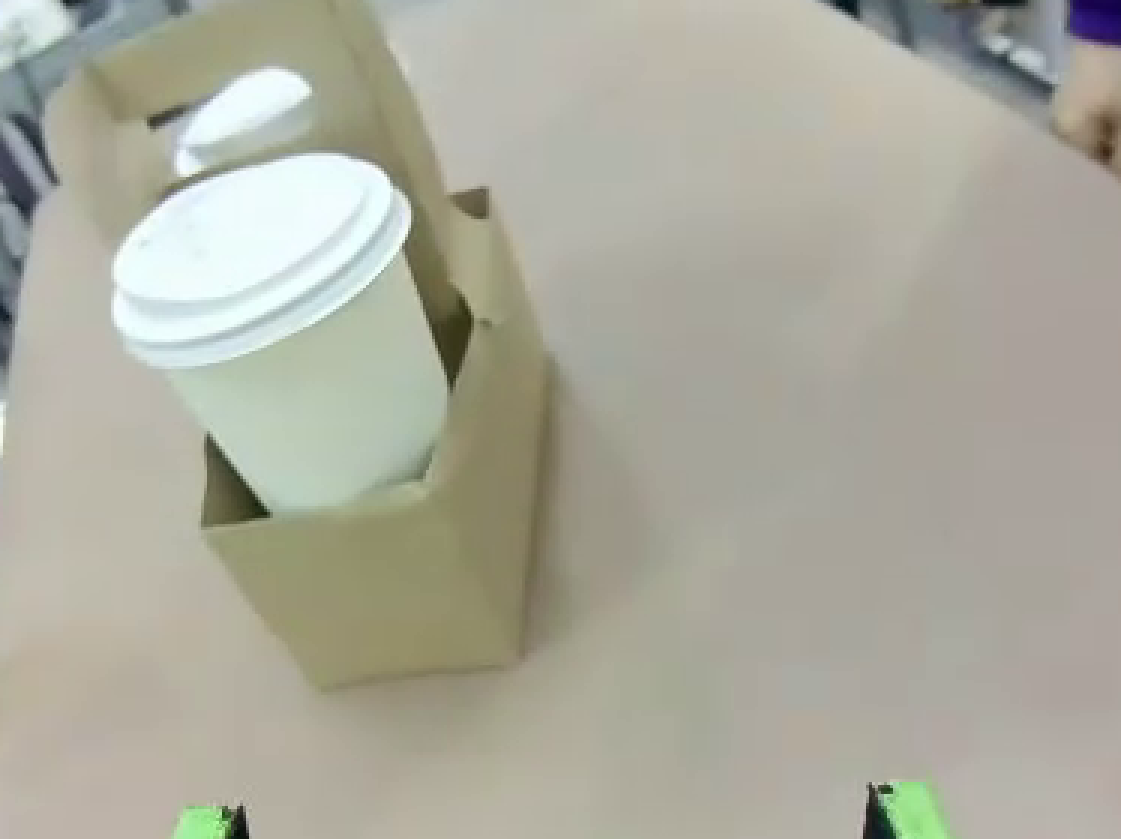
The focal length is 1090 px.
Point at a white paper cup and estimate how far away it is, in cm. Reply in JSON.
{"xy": [265, 286], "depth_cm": 28.3}
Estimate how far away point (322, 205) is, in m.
0.295
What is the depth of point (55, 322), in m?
0.689
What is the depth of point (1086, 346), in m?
0.396
